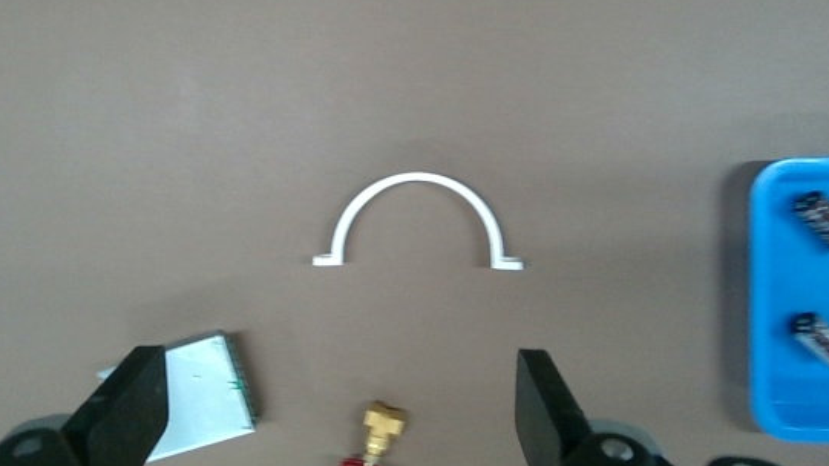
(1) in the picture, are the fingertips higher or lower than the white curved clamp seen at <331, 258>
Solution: lower
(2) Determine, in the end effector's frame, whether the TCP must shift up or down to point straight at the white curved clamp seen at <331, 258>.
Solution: down
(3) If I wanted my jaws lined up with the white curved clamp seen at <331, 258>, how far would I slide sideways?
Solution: left by 3.6 cm
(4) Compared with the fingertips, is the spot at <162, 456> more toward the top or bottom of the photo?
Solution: bottom
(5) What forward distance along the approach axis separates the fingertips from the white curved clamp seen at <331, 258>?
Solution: about 40.4 cm
